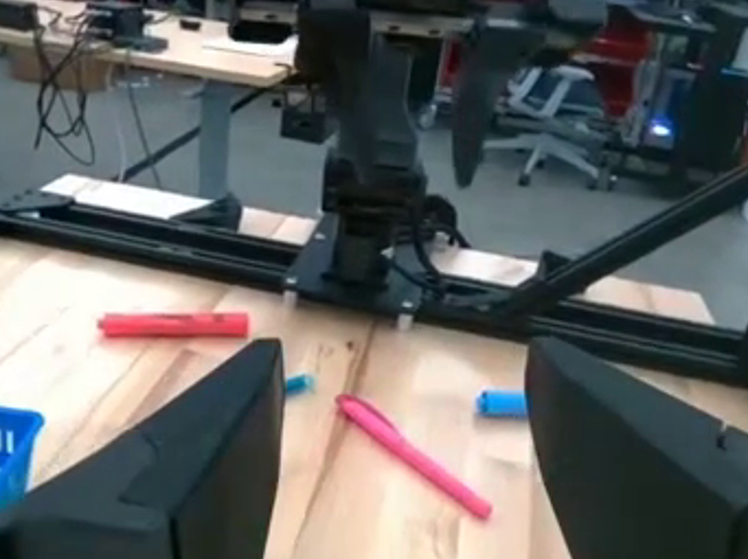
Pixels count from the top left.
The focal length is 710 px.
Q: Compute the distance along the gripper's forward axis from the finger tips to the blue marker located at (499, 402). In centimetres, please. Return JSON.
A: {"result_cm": 36.9}
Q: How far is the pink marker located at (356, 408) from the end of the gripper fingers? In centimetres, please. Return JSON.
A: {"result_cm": 41.8}
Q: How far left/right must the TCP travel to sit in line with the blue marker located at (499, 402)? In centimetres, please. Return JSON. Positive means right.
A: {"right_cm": 10.4}
